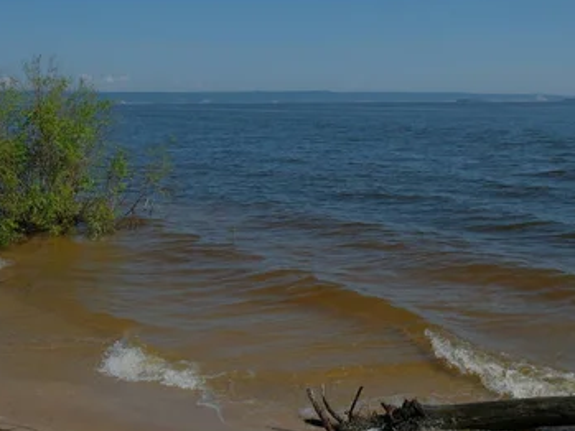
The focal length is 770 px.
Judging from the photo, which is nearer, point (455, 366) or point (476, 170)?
point (455, 366)

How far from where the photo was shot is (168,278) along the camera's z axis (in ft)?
47.1

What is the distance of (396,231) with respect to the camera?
59.3 ft

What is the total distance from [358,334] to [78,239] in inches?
347

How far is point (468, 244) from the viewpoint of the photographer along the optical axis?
1648 centimetres

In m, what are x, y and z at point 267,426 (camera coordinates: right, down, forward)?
(-0.20, 2.16, 7.89)

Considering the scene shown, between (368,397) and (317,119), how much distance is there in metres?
68.5

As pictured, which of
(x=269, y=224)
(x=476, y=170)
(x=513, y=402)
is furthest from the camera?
(x=476, y=170)

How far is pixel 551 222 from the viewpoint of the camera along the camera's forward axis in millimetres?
18386

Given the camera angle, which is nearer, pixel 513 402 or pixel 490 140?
pixel 513 402

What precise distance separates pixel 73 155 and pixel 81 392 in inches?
375

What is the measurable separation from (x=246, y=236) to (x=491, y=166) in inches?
591

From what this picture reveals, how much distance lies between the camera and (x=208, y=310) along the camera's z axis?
1218 cm

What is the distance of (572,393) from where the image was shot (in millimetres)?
8702

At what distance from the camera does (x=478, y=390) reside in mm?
8838

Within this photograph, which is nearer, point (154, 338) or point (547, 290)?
point (154, 338)

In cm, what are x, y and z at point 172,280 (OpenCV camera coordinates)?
(-210, 119, 1421)

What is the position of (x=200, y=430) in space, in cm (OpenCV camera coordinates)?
(-87, 215, 774)

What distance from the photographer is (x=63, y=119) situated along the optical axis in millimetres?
17284

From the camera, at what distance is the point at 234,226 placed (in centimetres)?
1939

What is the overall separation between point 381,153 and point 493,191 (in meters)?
13.8

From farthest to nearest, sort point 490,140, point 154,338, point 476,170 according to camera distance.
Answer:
point 490,140 > point 476,170 > point 154,338

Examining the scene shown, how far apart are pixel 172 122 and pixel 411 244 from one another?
57.6 metres
